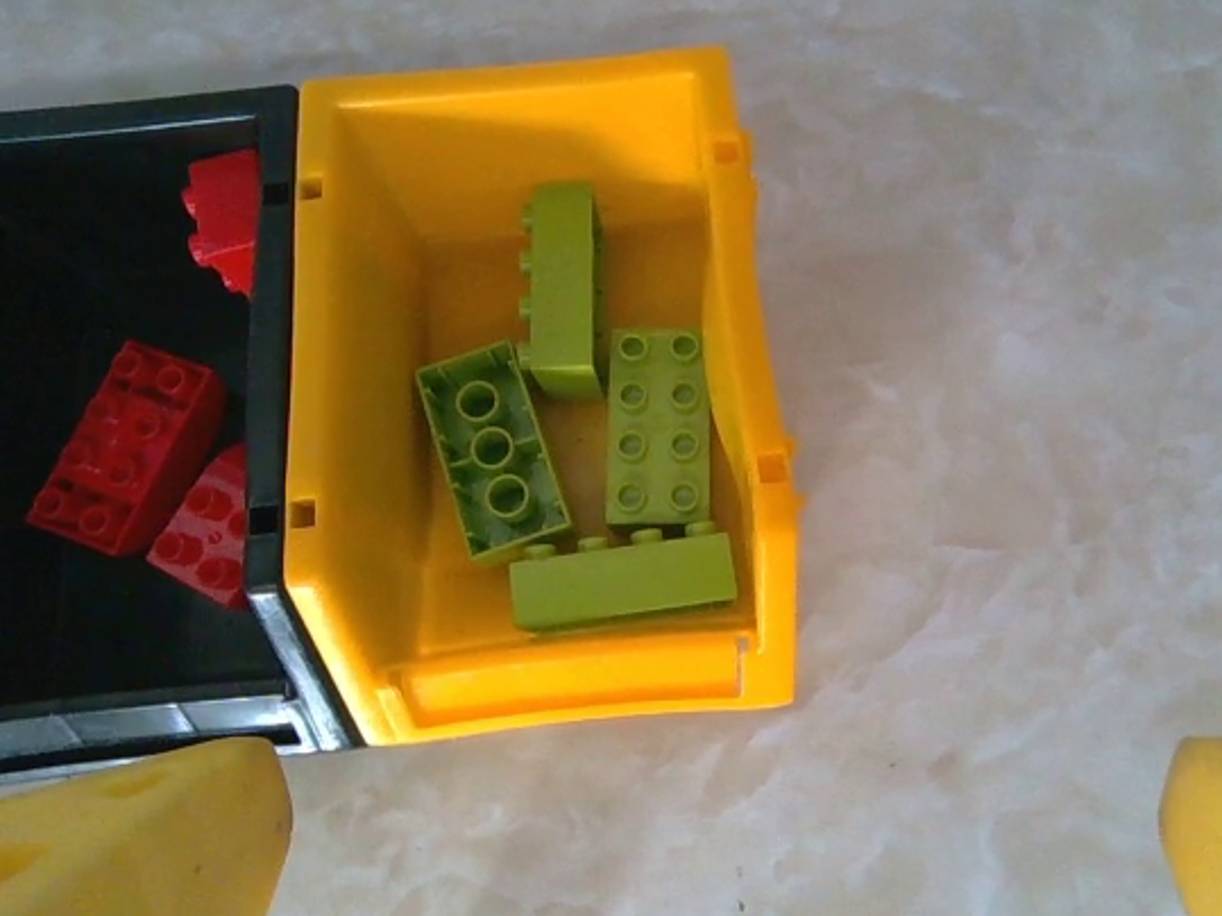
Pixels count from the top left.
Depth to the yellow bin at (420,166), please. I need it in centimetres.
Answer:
26.8
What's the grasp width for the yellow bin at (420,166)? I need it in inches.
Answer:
4.7
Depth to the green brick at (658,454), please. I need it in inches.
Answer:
10.8
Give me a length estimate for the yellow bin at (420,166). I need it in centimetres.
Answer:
18.0
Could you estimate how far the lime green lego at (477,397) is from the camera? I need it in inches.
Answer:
11.2
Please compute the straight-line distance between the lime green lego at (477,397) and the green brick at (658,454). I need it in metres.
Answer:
0.062
